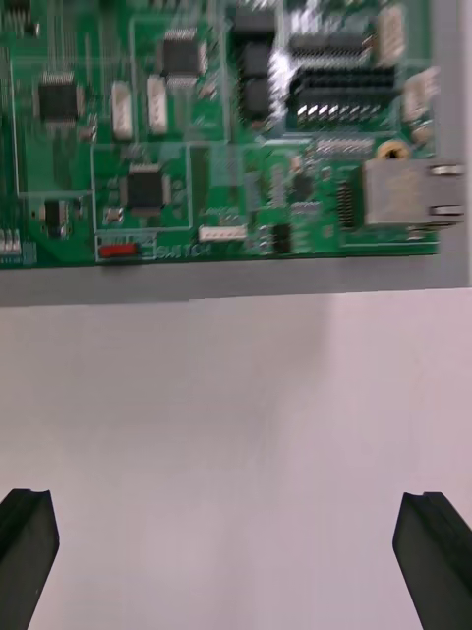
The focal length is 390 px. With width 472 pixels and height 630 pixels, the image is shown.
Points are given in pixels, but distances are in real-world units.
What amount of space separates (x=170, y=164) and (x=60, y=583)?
137 millimetres

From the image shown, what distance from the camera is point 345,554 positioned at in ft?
0.431

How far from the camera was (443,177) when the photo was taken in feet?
0.323

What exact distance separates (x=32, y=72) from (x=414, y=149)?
0.110 meters

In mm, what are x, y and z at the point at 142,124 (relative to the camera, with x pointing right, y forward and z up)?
(-25, 107, 53)

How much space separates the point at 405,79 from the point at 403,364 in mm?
86

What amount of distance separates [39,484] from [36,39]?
130 millimetres

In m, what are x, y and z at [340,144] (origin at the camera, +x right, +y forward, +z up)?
(0.031, 0.110, 0.049)

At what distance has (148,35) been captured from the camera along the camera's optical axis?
4.20 inches

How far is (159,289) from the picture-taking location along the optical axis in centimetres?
10.9

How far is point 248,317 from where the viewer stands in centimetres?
12.0

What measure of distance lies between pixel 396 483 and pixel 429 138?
0.110m

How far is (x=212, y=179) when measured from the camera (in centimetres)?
10.9

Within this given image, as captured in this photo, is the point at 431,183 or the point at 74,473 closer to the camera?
the point at 431,183

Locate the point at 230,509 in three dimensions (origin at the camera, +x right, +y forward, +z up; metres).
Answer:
(0.000, 0.127, -0.064)

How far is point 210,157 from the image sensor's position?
0.108 m

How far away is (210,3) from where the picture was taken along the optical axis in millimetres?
107

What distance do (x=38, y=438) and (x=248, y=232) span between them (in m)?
0.089

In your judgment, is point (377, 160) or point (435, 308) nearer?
point (377, 160)

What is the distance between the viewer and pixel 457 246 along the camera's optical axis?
11.5 cm

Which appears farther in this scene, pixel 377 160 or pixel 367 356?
pixel 367 356
